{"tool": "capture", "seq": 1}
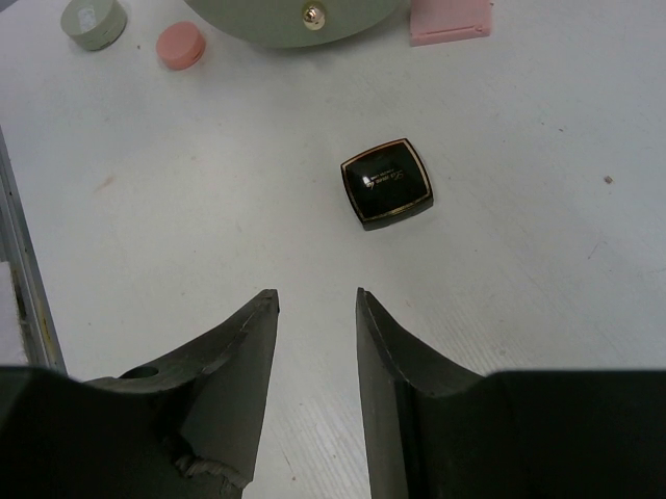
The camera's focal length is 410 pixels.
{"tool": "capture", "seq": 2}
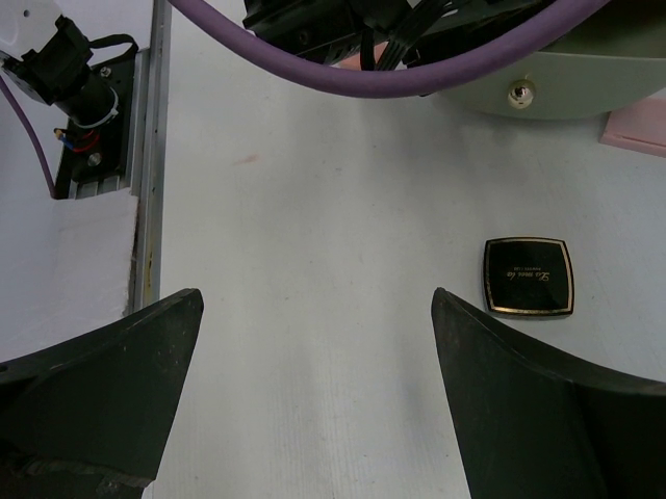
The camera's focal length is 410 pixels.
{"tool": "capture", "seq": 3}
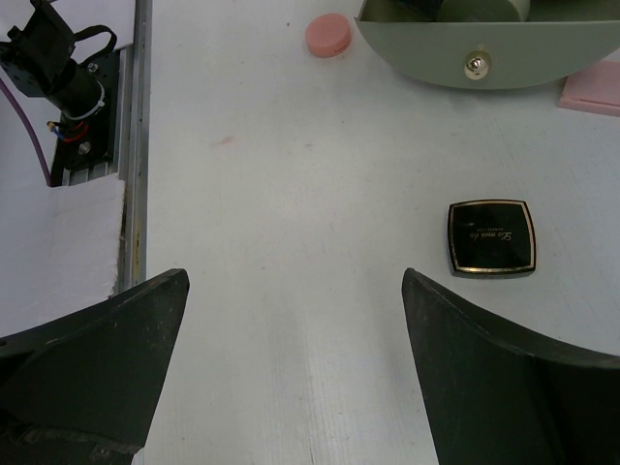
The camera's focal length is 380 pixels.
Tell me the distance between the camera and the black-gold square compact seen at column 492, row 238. Around 312 mm.
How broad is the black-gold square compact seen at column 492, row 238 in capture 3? Around 67 mm, I'd say.
